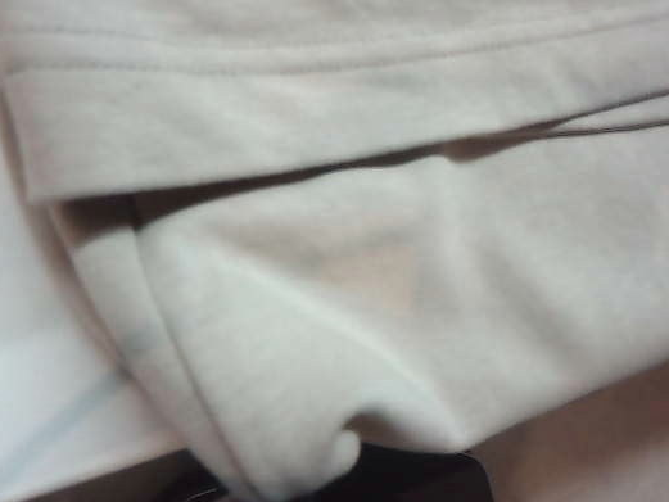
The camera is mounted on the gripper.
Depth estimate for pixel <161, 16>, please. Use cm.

9.9

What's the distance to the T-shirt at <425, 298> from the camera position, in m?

0.129

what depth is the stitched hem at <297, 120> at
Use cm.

11.4

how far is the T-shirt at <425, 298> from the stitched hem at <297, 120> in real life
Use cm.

4.8

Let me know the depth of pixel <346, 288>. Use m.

0.120

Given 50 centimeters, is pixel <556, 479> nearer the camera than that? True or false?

False

